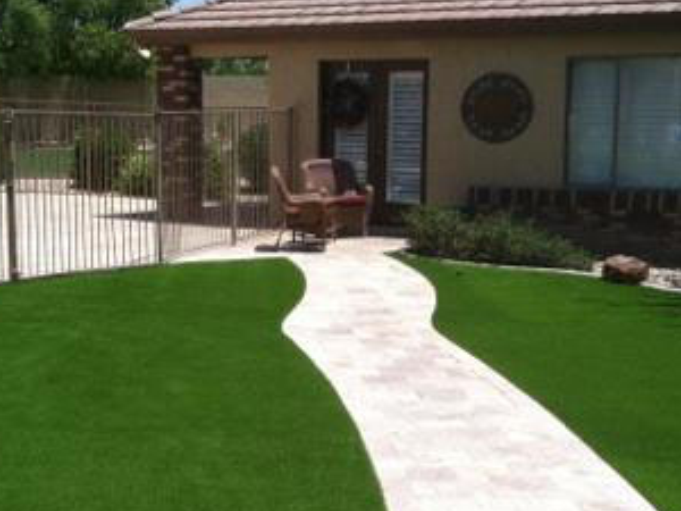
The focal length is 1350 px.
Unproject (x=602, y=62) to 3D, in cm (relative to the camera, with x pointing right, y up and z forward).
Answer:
(321, 236, 1686)

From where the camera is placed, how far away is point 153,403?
28.1ft

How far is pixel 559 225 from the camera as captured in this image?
16769mm

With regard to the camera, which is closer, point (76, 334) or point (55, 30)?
point (76, 334)

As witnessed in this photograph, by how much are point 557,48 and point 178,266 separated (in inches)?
217

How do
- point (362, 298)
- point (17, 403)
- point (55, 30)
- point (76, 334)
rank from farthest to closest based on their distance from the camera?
point (55, 30), point (362, 298), point (76, 334), point (17, 403)

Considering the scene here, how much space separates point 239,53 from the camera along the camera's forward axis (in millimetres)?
19409

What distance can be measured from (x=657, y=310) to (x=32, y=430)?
7064 mm

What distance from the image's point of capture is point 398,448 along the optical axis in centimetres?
766

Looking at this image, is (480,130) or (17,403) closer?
(17,403)

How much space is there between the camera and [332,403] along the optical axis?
8.71 m

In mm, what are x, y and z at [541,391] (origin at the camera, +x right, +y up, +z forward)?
(1369, -931, 9246)

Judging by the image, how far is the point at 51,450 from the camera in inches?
289

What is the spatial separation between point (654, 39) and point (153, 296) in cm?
700

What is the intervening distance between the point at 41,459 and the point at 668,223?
10.7 metres

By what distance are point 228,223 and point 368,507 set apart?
13.3 m

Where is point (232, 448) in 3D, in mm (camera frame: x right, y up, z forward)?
(-604, -1081, 7517)

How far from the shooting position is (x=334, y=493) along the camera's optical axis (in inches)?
263

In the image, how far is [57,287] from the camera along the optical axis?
13.8 meters

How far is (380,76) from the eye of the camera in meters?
18.5

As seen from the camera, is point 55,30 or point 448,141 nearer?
point 448,141

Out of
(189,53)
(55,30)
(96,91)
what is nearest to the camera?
(189,53)

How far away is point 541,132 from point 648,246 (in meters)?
2.03
